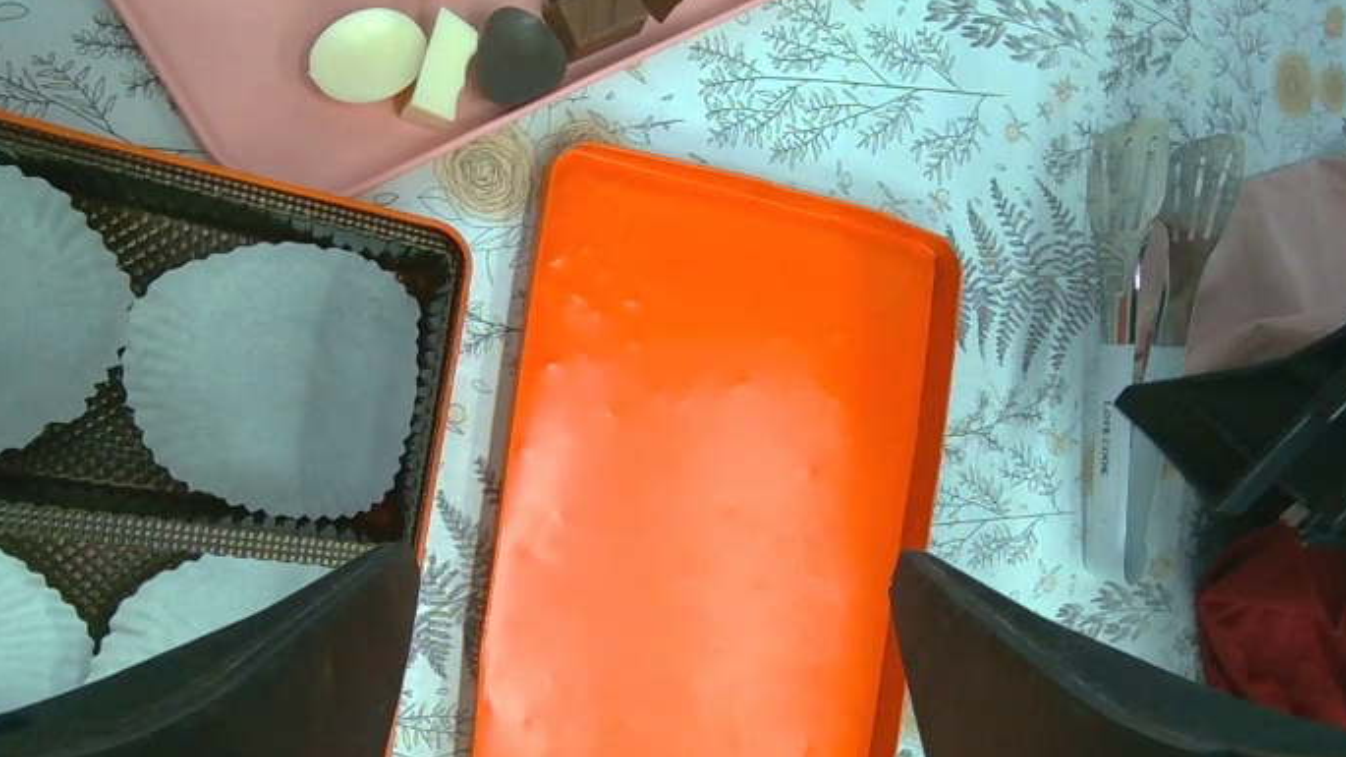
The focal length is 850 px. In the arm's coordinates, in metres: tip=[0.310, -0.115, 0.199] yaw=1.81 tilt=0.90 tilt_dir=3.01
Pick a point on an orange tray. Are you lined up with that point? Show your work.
Orange tray: at (737, 360)
Where the gripper would land if it went straight down: (455, 479)
Offset right in the image ~ 0.121 m
Offset up in the image ~ 0.049 m
Image right, in the arm's axes = (cos(yaw), sin(yaw)) = (cos(1.81), sin(1.81)) = (-0.237, 0.972)
Image up, in the arm's axes = (-sin(yaw), cos(yaw)) = (-0.972, -0.237)
Move = offset right * image right + offset up * image up = 0.121 * (-0.237, 0.972) + 0.049 * (-0.972, -0.237) = (-0.076, 0.106) m
Target = tip + move = (0.310, -0.115) + (-0.076, 0.106) = (0.234, -0.009) m
Length of the move = sqrt((-0.076)**2 + 0.106**2) = 0.130 m
Lined up (within 0.02 m)? 0.130 >= 0.02, so no
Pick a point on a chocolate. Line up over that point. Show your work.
Chocolate: at (594, 16)
Where the gripper would land if it went straight down: (455, 479)
Offset right in the image ~ 0.048 m
Offset up in the image ~ 0.173 m
Image right, in the arm's axes = (cos(yaw), sin(yaw)) = (cos(1.81), sin(1.81)) = (-0.237, 0.972)
Image up, in the arm's axes = (-sin(yaw), cos(yaw)) = (-0.972, -0.237)
Move = offset right * image right + offset up * image up = 0.048 * (-0.237, 0.972) + 0.173 * (-0.972, -0.237) = (-0.180, 0.006) m
Target = tip + move = (0.310, -0.115) + (-0.180, 0.006) = (0.130, -0.109) m
Length of the move = sqrt((-0.180)**2 + 0.006**2) = 0.180 m
Lined up before moving (within 0.02 m)? 0.180 >= 0.02, so no
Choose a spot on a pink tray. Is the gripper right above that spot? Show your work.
Pink tray: at (223, 30)
Where the gripper would land if it went straight down: (455, 479)
Offset right in the image ~ -0.076 m
Offset up in the image ~ 0.152 m
Image right, in the arm's axes = (cos(yaw), sin(yaw)) = (cos(1.81), sin(1.81)) = (-0.237, 0.972)
Image up, in the arm's axes = (-sin(yaw), cos(yaw)) = (-0.972, -0.237)
Move = offset right * image right + offset up * image up = -0.076 * (-0.237, 0.972) + 0.152 * (-0.972, -0.237) = (-0.130, -0.110) m
Target = tip + move = (0.310, -0.115) + (-0.130, -0.110) = (0.180, -0.225) m
Length of the move = sqrt((-0.130)**2 + (-0.110)**2) = 0.170 m
Lined up (within 0.02 m)? 0.170 >= 0.02, so no
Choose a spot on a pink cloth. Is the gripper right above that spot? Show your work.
Pink cloth: at (1288, 291)
Where the gripper would land if it went straight down: (455, 479)
Offset right in the image ~ 0.416 m
Offset up in the image ~ 0.089 m
Image right, in the arm's axes = (cos(yaw), sin(yaw)) = (cos(1.81), sin(1.81)) = (-0.237, 0.972)
Image up, in the arm's axes = (-sin(yaw), cos(yaw)) = (-0.972, -0.237)
Move = offset right * image right + offset up * image up = 0.416 * (-0.237, 0.972) + 0.089 * (-0.972, -0.237) = (-0.185, 0.383) m
Target = tip + move = (0.310, -0.115) + (-0.185, 0.383) = (0.125, 0.268) m
Length of the move = sqrt((-0.185)**2 + 0.383**2) = 0.425 m
Lined up (within 0.02 m)? 0.425 >= 0.02, so no
